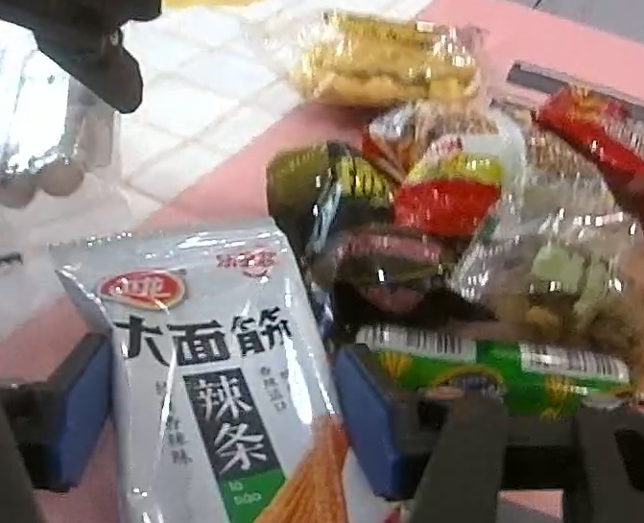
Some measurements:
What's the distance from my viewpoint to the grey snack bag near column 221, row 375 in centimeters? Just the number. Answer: 12.2
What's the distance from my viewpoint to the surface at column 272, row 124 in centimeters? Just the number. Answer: 32.6
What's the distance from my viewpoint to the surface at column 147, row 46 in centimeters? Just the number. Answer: 38.3
